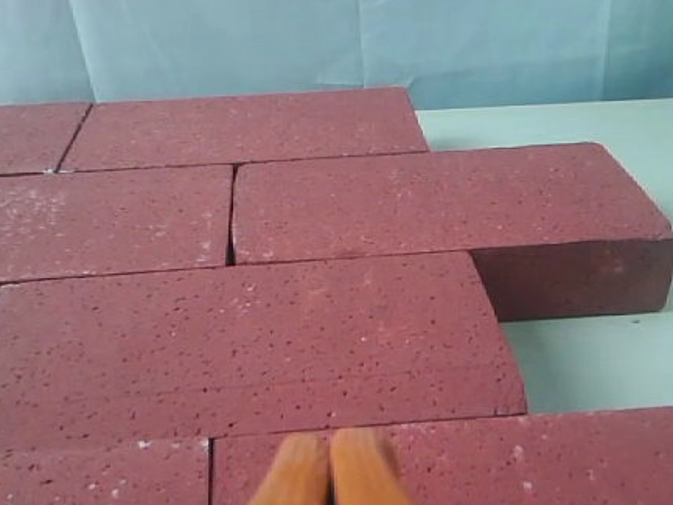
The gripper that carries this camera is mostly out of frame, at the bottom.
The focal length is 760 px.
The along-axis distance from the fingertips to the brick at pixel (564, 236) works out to 28.3 cm.
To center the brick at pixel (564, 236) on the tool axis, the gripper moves 12.3 cm right and 4.4 cm down.
